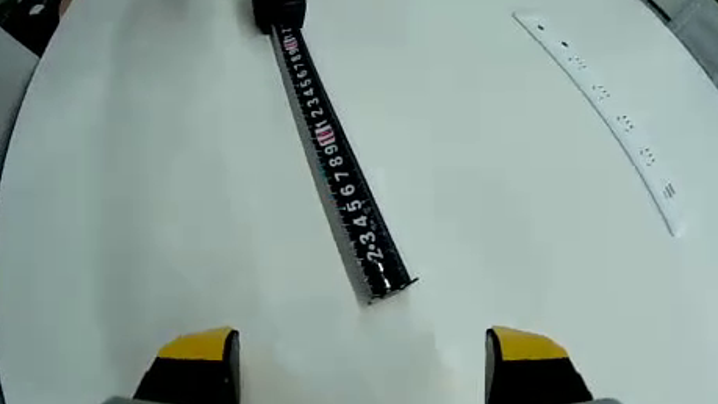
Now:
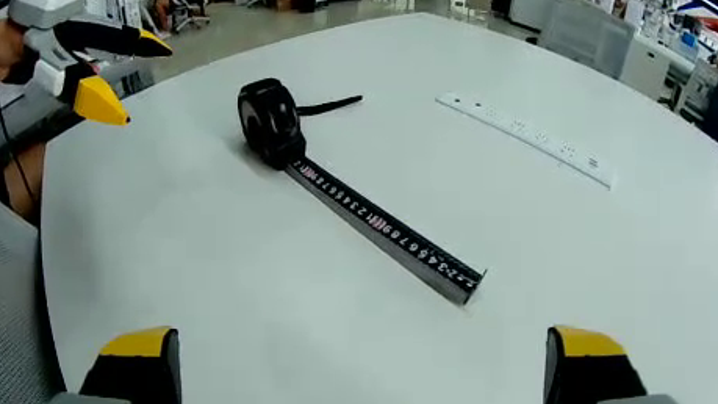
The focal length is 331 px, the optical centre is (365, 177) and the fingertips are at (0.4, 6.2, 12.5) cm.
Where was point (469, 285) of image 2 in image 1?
[388, 286]
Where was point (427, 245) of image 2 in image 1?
[366, 195]
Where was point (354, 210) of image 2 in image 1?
[308, 108]
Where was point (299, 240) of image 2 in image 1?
[235, 124]
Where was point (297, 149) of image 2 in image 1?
[294, 14]
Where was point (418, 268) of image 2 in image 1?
[336, 225]
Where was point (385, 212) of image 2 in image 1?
[340, 125]
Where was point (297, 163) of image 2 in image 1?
[286, 31]
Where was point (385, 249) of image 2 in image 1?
[314, 176]
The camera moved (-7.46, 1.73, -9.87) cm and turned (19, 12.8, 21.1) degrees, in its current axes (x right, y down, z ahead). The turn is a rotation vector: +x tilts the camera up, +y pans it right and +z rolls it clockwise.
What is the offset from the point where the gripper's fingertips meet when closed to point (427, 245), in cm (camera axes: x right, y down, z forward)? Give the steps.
In image 1: (366, 195)
Lens distortion: small
Corrected for the turn = (366, 195) rotated by (-19, -12.8, -21.1) degrees = (318, 324)
Disparity in x = 318 - 427 = -109 px
Pixels from centre = 318 - 365 = -47 px
Depth = (focal length * move right - pixels from centre * move ahead) / disparity = (331 * (-7.46) - (-47) * (-9.87)) / (-109) = (-2469.26 - 463.89) / (-109) = -2933.15 / (-109) = 26.9 cm
Right of the camera ≈ 5.2 cm
Down from the camera ≈ 5.6 cm
Offset = (right, down, depth) - fingertips = (5.2, 5.6, 26.9) - (0.4, 6.2, 12.5) = (4.8, -0.6, 14.4) cm
Between the fingers? no
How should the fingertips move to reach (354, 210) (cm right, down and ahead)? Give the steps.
In image 1: (308, 108)
Lens distortion: small
Corrected for the turn = (308, 108) rotated by (-19, -12.8, -21.1) degrees = (227, 257)
Disparity in x = 227 - 354 = -127 px
Pixels from centre = 227 - 365 = -138 px
Depth = (focal length * move right - pixels from centre * move ahead) / disparity = (331 * (-7.46) - (-138) * (-9.87)) / (-127) = (-2469.26 - 1362.06) / (-127) = -3831.32 / (-127) = 30.2 cm
Right of the camera = (x - centre x) * depth / focal length = (354 - 365) * 30.2 / 331 = -1.0 cm
Down from the camera = (y - centre y) * depth / focal length = (210 - 177) * 30.2 / 331 = 3.0 cm
Offset = (right, down, depth) - fingertips = (-1.0, 3.0, 30.2) - (0.4, 6.2, 12.5) = (-1.4, -3.2, 17.7) cm
Between the fingers? no
